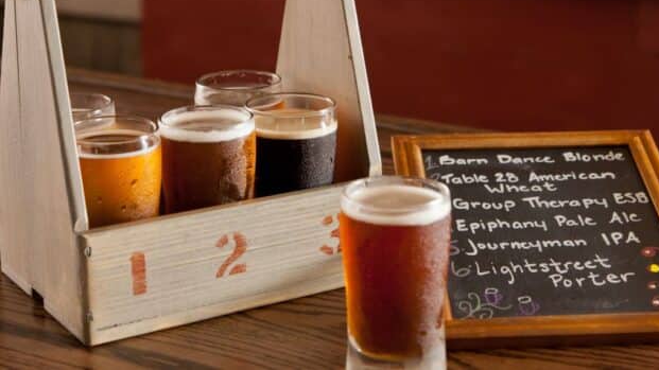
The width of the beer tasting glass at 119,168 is 51 millimeters.
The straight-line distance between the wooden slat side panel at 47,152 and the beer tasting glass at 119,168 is 46 millimeters.
